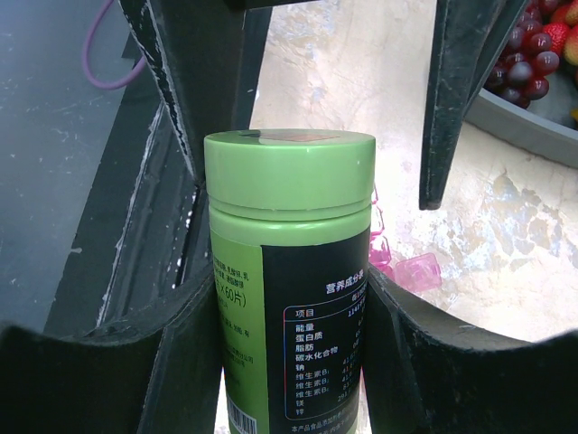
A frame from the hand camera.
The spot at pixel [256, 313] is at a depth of 0.096 metres.
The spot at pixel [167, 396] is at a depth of 0.072 metres.
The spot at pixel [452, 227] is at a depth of 0.341 metres.
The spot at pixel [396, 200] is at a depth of 0.352 metres.
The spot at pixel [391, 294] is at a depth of 0.102 metres.
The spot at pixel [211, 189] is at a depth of 0.094 metres.
